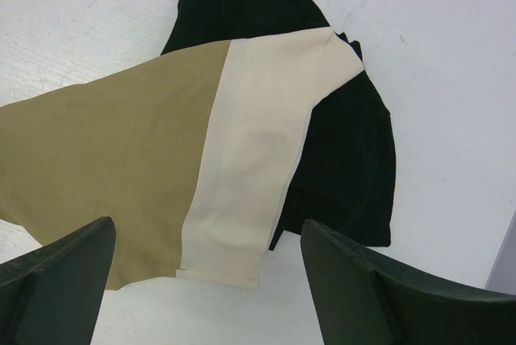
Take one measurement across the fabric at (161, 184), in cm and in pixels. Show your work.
Actual size ≈ 17.9 cm
Edges: (145, 63), (174, 276)
Size in pixels = √((174 − 145)² + (276 − 63)²) = 215 px
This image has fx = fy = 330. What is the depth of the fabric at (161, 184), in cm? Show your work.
Distance = focal length × actual size ÷ size in pixels = 330 × 17.9 ÷ 215 = 27.5 cm
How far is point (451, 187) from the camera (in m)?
0.320
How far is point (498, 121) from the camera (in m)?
0.320
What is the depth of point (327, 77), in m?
0.266
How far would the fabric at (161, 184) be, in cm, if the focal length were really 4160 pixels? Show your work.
Distance = focal length × actual size ÷ size in pixels = 4160 × 17.9 ÷ 215 = 346.3 cm
